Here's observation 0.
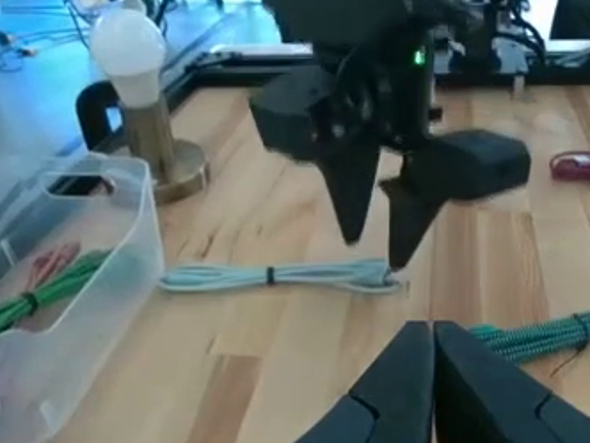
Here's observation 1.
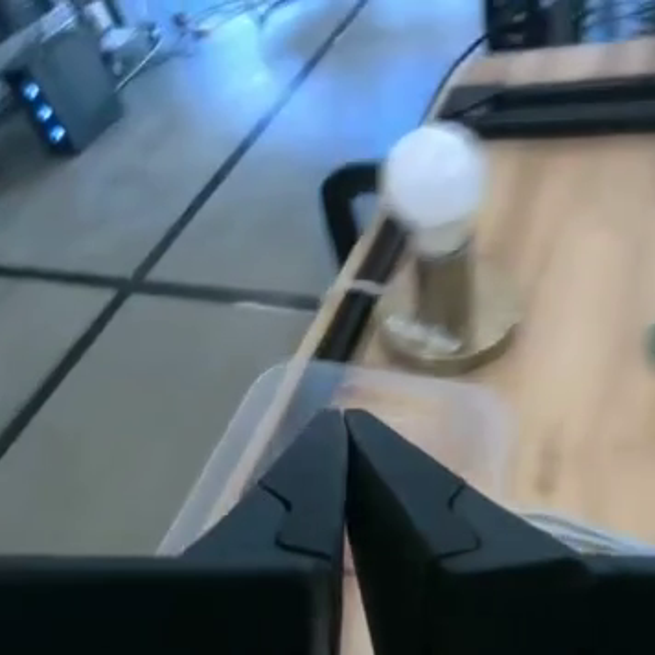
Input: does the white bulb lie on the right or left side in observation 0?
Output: Left.
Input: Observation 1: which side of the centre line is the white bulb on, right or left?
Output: Right.
